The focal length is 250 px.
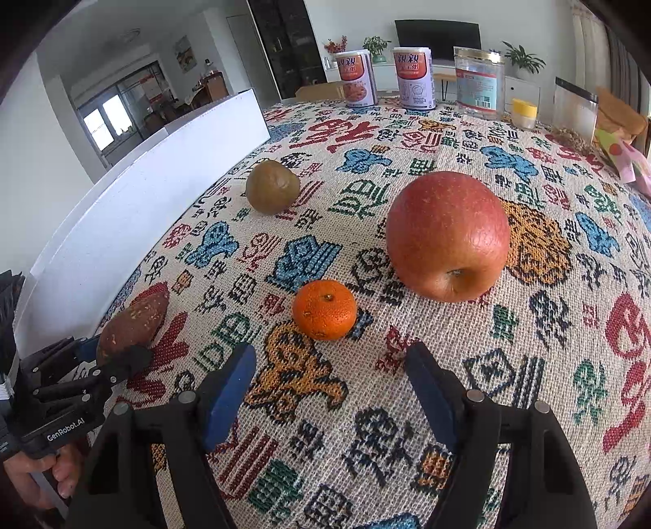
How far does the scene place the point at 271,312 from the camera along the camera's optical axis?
0.511 ft

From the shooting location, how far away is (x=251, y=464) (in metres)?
0.10

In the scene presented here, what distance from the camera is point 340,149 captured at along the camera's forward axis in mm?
278

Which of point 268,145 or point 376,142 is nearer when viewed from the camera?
point 376,142

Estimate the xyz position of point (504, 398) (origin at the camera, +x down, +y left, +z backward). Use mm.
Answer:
(58, -87, -91)

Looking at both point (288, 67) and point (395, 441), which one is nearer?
point (395, 441)

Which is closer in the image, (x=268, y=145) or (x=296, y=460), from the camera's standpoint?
(x=296, y=460)

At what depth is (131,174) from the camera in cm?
19.3

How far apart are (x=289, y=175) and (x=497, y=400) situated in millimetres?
214

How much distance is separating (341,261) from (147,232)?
23.9 centimetres

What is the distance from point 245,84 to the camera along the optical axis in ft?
10.55

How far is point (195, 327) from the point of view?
0.16m

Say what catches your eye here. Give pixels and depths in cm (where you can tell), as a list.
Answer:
- small yellow-lidded jar (524, 114)
- red apple (448, 236): 9.3 cm
- clear jar (479, 84)
- clear container (576, 110)
- small orange mandarin (324, 309): 12.1 cm
- brown-green round fruit (271, 192): 19.3 cm

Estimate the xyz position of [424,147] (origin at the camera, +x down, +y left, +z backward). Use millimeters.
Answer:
(-153, -109, -246)

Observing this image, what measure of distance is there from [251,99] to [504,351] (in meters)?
0.43

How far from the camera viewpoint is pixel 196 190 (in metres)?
0.28

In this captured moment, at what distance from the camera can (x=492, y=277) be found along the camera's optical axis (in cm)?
10.1

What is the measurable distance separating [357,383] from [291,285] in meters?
0.08
